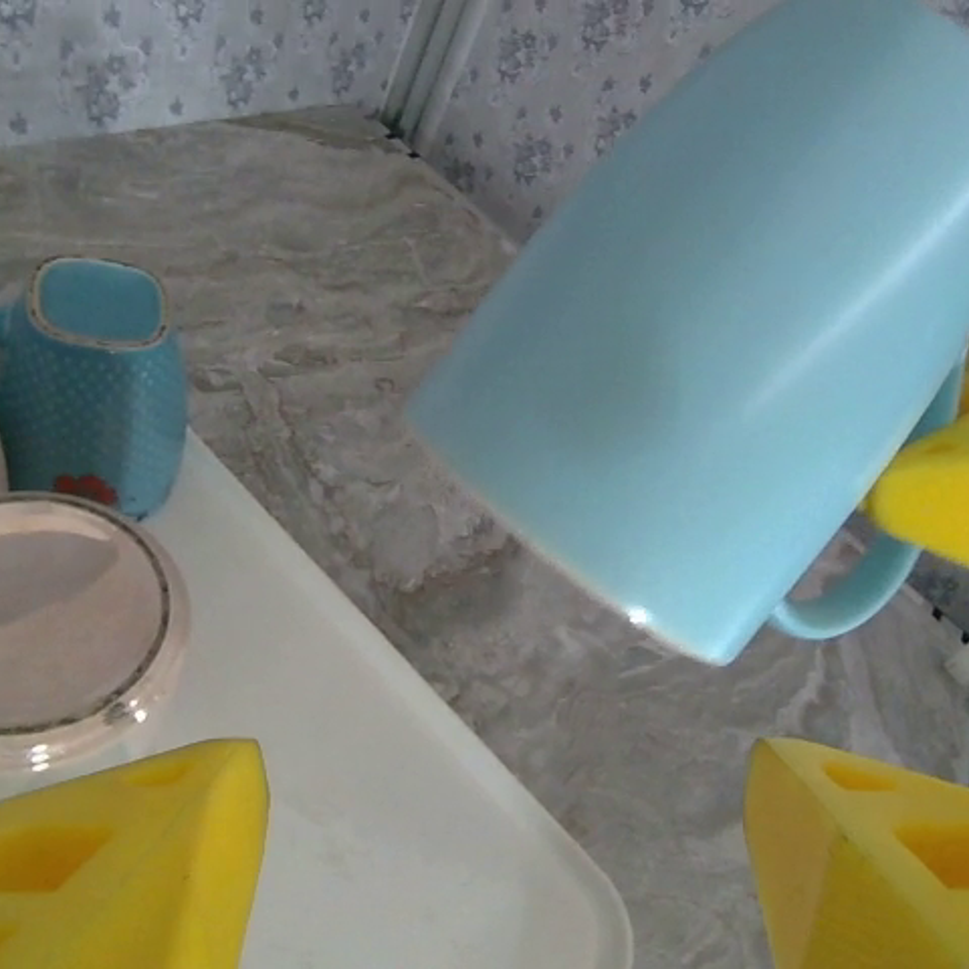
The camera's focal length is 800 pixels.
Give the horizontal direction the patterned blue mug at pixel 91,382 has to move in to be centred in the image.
Right
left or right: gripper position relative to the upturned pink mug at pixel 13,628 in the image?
Right
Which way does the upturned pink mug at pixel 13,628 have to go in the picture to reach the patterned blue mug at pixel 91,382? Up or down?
Up
